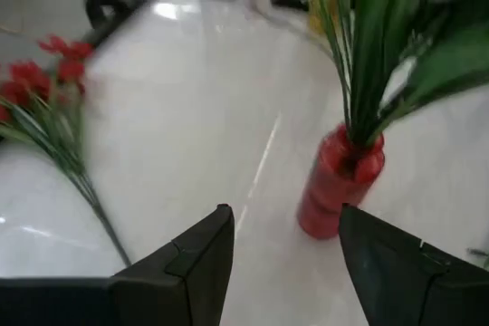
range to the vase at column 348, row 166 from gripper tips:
12 centimetres.
